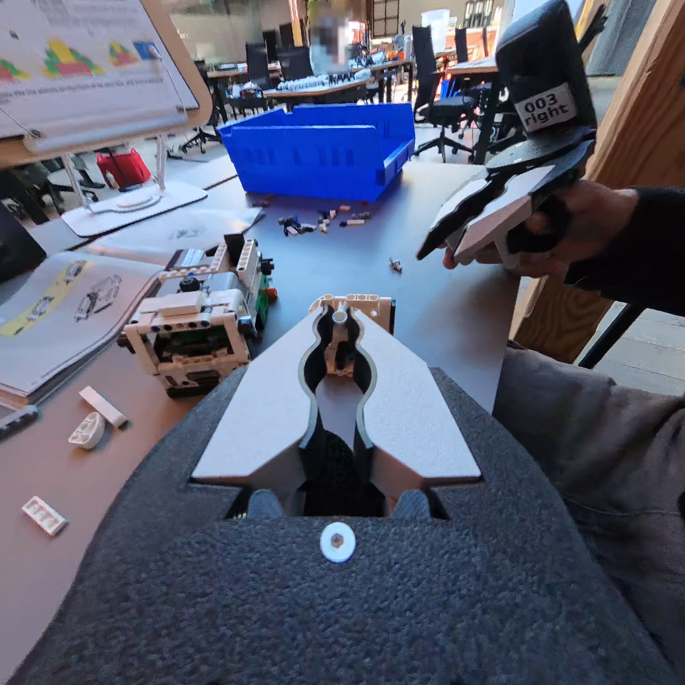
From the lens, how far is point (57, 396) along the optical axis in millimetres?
233

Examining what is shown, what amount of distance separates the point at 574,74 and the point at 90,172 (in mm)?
5012

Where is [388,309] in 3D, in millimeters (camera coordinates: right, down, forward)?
(33, -24, 204)

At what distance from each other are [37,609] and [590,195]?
44.8cm

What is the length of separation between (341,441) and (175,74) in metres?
0.624

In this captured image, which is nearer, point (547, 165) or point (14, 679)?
point (14, 679)

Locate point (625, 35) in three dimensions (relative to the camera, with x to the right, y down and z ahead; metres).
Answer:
(4.166, -4.528, 4.234)

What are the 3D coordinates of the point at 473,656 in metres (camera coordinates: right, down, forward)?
(0.018, 0.042, 0.038)

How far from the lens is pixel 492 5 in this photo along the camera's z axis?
4380 millimetres

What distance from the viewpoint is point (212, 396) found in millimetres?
84

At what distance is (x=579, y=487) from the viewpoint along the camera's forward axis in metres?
0.262

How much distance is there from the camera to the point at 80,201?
494mm

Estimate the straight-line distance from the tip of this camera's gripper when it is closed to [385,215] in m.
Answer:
0.335

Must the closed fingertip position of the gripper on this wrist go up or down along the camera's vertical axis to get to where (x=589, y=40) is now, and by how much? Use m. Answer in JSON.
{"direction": "up", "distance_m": 2.459}

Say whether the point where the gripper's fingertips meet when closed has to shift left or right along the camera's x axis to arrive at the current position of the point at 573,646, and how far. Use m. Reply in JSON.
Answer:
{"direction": "right", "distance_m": 0.032}

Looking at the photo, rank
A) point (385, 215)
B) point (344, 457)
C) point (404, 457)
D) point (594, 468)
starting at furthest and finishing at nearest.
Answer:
point (385, 215) > point (594, 468) > point (344, 457) > point (404, 457)

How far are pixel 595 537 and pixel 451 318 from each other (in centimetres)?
20.7

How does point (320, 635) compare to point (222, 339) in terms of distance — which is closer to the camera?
point (320, 635)

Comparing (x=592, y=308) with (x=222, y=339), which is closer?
(x=222, y=339)

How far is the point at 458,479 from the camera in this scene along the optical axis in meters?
0.064

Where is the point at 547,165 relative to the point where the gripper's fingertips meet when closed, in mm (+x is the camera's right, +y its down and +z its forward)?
(154, -119, 63)

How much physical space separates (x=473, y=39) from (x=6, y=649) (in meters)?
5.971

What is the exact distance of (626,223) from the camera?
248mm

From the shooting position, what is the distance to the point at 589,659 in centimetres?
3.8

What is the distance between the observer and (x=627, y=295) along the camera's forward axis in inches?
10.92

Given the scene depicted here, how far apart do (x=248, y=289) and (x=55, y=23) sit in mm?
493

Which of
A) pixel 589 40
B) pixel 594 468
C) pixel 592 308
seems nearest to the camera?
pixel 594 468
